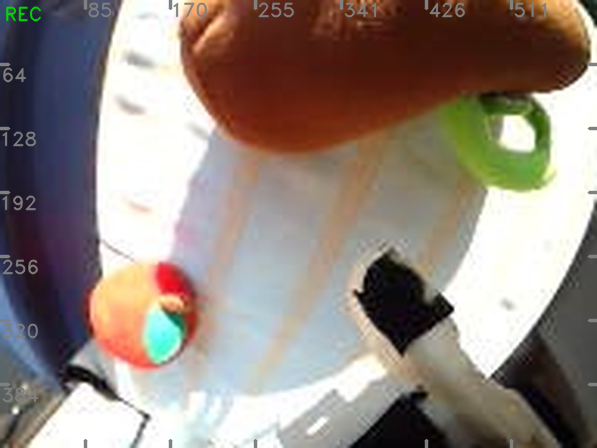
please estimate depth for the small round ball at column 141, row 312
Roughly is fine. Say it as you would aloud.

Four inches

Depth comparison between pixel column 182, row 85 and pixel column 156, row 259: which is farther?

Pixel column 156, row 259

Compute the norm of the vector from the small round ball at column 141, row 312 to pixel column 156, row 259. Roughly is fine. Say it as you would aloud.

Two inches

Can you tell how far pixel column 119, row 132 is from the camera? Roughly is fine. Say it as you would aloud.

Five inches

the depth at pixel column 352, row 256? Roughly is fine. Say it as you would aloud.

Six inches

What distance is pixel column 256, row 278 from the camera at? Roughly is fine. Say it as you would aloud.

Six inches

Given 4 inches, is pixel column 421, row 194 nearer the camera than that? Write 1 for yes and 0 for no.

0

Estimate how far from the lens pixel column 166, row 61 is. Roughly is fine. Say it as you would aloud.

Four inches

